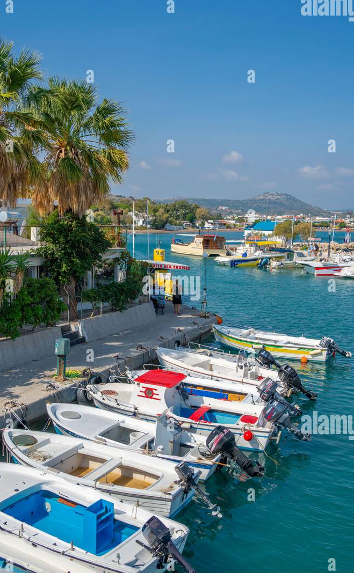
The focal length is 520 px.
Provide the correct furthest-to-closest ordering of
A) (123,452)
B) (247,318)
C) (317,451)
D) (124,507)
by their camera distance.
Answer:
(247,318) > (317,451) > (123,452) > (124,507)

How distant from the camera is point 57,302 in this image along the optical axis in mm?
21521

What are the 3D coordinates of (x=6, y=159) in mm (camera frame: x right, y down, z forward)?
(-6093, -4538, 18693)

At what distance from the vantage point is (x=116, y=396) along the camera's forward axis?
17.5 m

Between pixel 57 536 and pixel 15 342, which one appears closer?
pixel 57 536

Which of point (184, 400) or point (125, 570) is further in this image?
point (184, 400)

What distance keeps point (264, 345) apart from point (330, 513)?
48.8ft

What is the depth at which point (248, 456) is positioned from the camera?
15.7 m

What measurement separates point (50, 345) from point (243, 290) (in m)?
39.0

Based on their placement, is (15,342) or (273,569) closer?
(273,569)

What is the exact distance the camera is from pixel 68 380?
1848 centimetres

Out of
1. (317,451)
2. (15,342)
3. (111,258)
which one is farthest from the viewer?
(111,258)

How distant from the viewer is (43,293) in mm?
20909

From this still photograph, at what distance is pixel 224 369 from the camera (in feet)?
72.6

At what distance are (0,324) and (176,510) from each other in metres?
10.1

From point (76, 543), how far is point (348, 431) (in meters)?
11.4

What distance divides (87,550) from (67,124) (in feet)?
62.0

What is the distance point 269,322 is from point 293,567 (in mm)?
27000

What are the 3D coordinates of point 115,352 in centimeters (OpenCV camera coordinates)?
(-273, 291, 2280)

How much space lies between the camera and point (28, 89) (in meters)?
20.5

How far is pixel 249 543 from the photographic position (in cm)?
1175

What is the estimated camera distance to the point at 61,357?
18.3 metres

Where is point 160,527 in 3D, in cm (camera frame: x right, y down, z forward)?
(-30, 452, 953)
